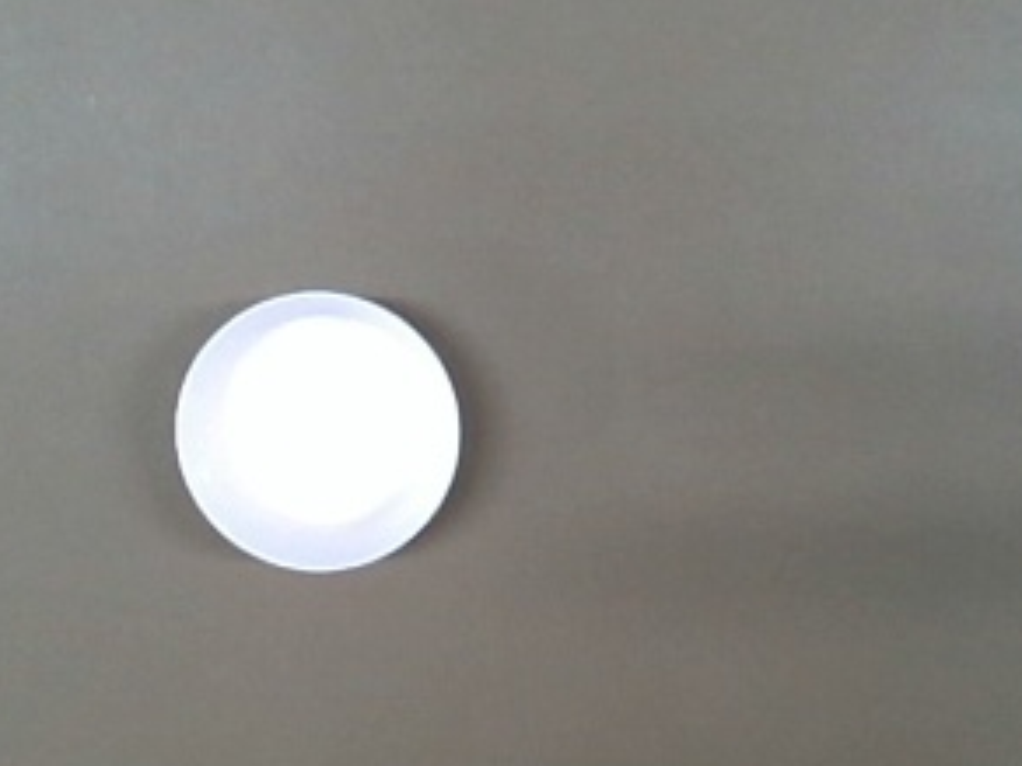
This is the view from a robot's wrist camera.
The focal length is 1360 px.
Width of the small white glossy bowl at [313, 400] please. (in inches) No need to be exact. 5 inches.
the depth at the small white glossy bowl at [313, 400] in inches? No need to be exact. 24 inches.
